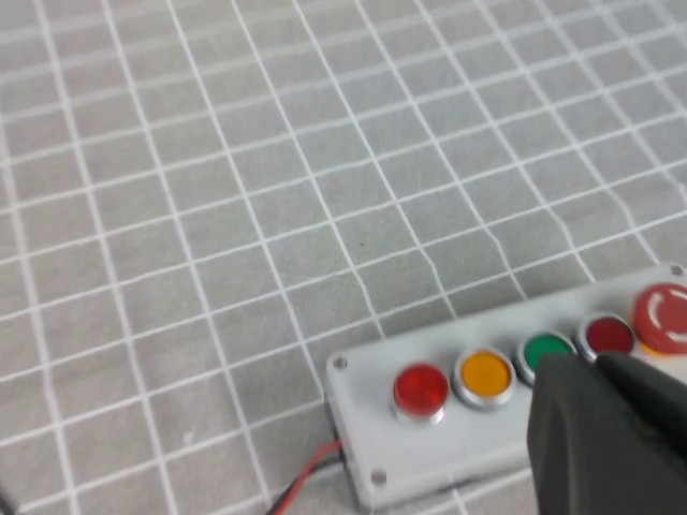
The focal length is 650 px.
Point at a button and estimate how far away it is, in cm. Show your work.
Location: (659, 321)
Endpoints: (659, 284), (659, 353)
Span in pixels = 353 − 284 = 69 px
Actual span ≈ 3.5 cm
Distance = focal length × actual span / span in pixels = 650 × 3.5 / 69 = 33.0 cm
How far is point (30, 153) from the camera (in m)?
0.462
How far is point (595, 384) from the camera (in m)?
0.102
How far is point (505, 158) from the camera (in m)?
0.471
